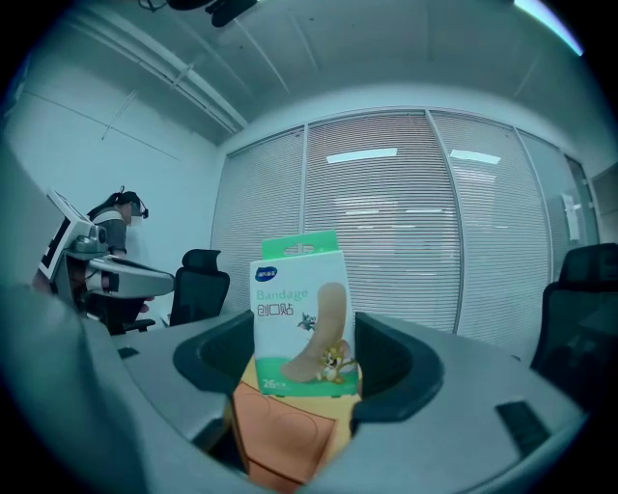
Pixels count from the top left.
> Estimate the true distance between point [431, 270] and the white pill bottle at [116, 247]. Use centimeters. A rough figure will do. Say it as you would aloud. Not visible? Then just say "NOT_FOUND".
NOT_FOUND
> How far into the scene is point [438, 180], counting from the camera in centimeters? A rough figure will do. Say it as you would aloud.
Seventy-six centimetres.
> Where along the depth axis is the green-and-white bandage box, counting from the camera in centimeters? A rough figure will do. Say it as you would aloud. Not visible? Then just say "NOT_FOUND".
Eight centimetres.
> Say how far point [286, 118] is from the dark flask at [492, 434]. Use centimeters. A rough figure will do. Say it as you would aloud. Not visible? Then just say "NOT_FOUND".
NOT_FOUND
